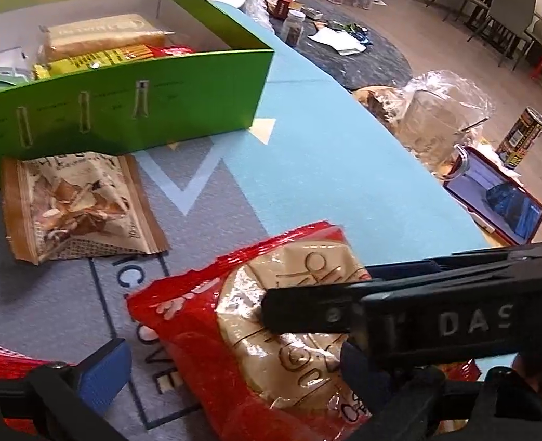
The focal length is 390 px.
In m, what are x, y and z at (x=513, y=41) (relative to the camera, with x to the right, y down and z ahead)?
(2.566, -1.915, 3.192)

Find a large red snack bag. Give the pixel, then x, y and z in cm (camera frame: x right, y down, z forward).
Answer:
(276, 338), at (0.2, 4.3, 13.8)

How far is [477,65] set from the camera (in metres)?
2.771

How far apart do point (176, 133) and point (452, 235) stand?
0.220m

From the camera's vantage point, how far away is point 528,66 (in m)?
3.706

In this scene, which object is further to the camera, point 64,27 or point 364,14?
point 364,14

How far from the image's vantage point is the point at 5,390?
7.0 cm

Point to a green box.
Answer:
(68,125)

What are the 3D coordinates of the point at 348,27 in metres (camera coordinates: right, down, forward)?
(0.233, -0.559, 1.016)

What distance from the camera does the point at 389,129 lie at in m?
0.553

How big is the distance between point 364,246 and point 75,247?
0.569ft

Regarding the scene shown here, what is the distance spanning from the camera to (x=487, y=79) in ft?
8.601

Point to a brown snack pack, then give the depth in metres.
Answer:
(78,208), 0.188 metres

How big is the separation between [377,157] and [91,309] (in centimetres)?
25.0

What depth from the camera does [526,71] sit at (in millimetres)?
3611

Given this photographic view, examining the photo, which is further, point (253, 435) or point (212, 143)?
point (212, 143)

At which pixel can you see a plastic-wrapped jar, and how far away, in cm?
(437, 115), 46.3 cm

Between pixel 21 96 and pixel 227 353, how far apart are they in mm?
163

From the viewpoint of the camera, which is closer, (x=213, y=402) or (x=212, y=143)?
(x=213, y=402)

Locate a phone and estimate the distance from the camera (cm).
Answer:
(494,203), 47.7 cm

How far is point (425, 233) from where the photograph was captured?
0.907 ft

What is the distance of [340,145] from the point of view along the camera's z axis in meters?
0.314
